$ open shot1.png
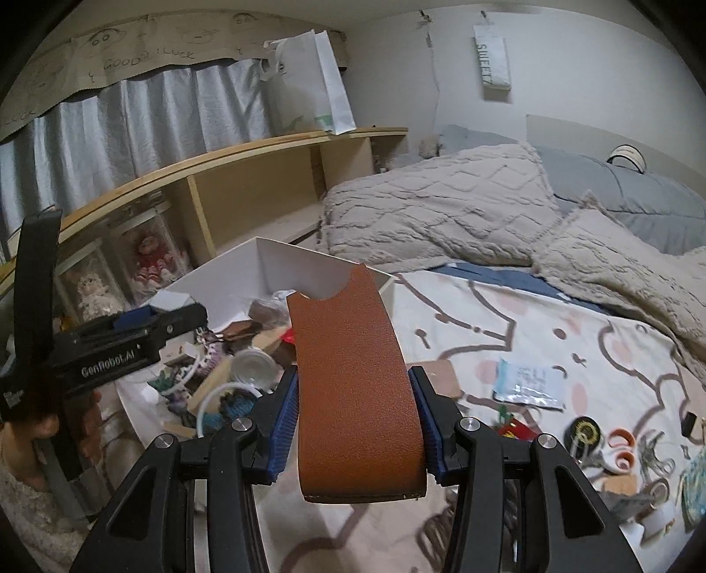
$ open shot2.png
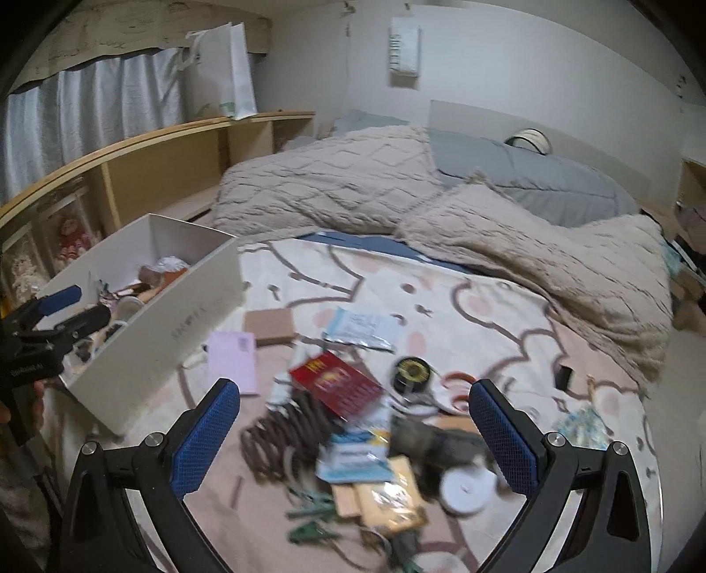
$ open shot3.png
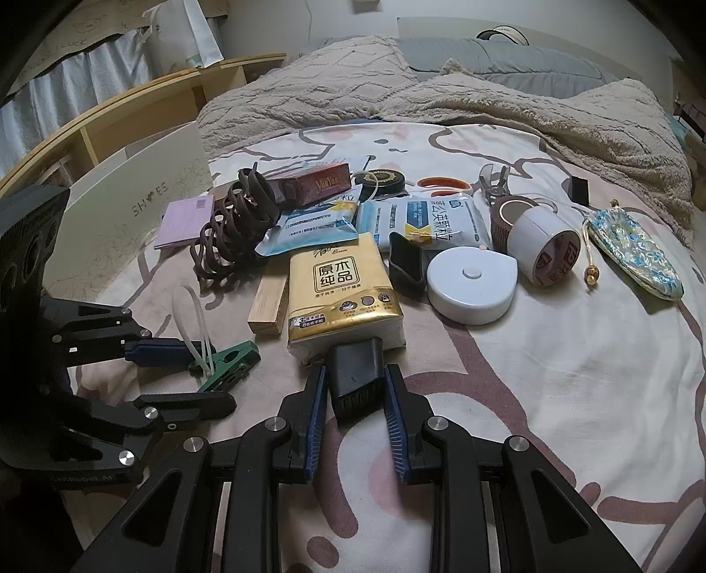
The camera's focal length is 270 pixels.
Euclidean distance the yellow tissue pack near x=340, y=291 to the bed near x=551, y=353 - 4 inches
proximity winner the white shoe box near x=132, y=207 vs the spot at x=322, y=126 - The white shoe box near x=132, y=207
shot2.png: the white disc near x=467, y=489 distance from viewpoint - 8 inches
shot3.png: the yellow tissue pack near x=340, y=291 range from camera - 5 inches
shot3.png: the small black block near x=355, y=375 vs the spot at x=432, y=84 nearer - The small black block near x=355, y=375
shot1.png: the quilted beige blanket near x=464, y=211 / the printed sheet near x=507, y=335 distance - 13 inches
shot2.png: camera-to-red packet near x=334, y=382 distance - 10 inches
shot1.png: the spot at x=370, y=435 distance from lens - 3 inches
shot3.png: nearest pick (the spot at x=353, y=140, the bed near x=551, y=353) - The bed near x=551, y=353
